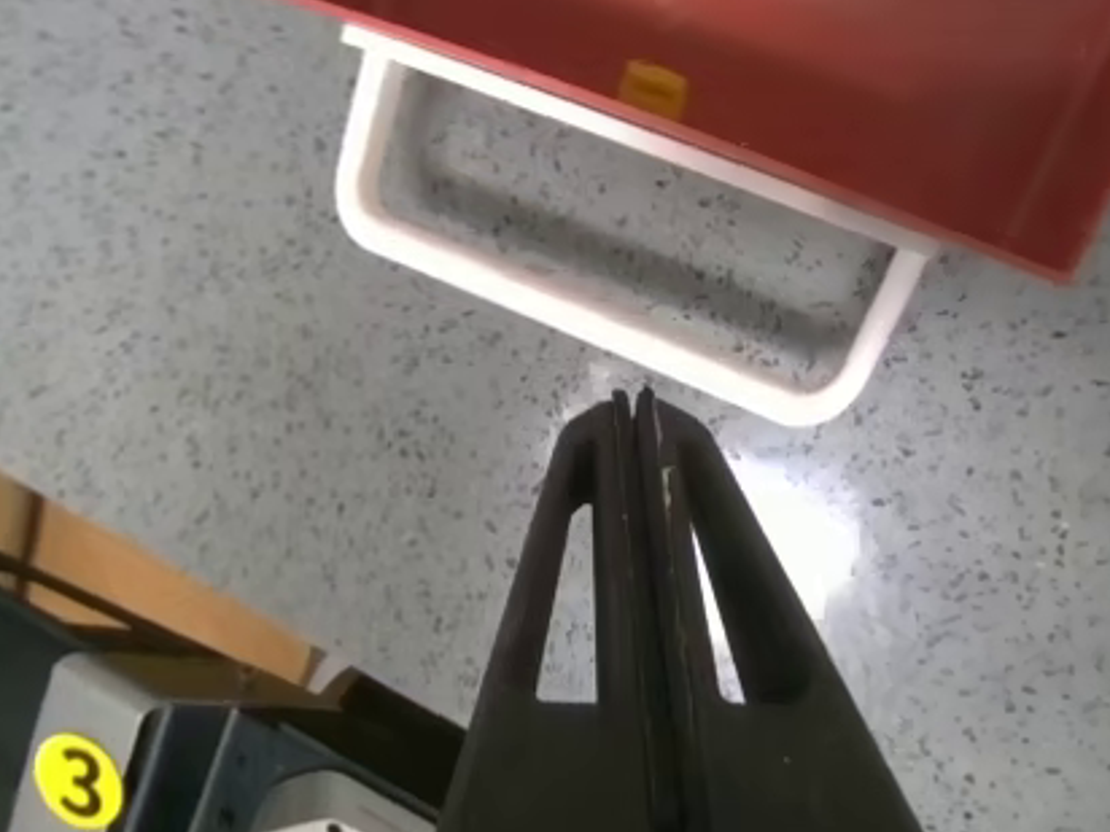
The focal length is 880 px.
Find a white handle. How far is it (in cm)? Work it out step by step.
Position in the image: (618, 332)
Edges: (346, 130), (885, 343)
Size in the image = sqrt((885 - 346)**2 + (343 - 130)**2) = 580 px
Actual size ~ 14.9 cm
Depth = focal length * actual size / size in the image = 880 * 14.9 / 580 = 22.6 cm
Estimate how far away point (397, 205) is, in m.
0.275
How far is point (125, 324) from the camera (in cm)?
31.7
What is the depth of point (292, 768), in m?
0.412
